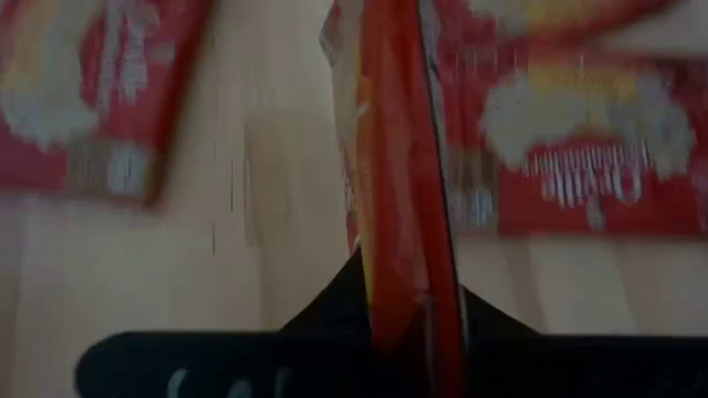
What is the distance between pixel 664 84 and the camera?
19.1cm

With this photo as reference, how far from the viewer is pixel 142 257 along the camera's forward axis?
170 millimetres

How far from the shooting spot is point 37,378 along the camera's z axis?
0.512 ft

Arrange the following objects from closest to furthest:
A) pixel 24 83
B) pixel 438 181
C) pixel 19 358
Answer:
pixel 438 181
pixel 19 358
pixel 24 83

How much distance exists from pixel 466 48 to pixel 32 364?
0.256 meters

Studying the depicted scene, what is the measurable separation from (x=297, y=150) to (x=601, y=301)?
0.171 m

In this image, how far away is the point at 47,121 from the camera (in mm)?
173

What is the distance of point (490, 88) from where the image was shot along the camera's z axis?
18.5 cm

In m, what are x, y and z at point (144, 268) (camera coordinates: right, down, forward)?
(-0.101, 0.031, 0.169)

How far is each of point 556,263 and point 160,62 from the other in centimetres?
22.5

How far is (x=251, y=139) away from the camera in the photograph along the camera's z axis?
0.185 m

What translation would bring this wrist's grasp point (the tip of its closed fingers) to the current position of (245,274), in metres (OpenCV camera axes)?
(-0.063, 0.015, 0.061)

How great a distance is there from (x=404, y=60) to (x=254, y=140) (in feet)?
0.436

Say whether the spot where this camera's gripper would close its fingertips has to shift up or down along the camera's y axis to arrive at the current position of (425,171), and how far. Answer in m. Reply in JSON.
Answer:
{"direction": "up", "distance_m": 0.025}

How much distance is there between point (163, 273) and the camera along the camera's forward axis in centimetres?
16.9

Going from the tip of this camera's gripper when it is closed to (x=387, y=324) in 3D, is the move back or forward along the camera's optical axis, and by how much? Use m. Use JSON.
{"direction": "back", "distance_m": 0.048}

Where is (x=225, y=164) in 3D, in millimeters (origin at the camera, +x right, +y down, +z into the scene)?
(-67, -19, 182)

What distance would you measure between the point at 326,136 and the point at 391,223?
13.1 cm

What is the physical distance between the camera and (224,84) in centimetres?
19.1

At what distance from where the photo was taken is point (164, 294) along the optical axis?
0.546ft

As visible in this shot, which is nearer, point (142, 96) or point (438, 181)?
point (438, 181)

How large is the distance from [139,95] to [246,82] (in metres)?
0.052

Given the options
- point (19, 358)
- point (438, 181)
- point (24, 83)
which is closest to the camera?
point (438, 181)

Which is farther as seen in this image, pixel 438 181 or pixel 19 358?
pixel 19 358

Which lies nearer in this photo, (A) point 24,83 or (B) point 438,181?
(B) point 438,181

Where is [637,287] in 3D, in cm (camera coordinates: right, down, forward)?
(14.2, 4.3, 17.9)

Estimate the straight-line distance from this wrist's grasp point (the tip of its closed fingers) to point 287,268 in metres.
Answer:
0.077
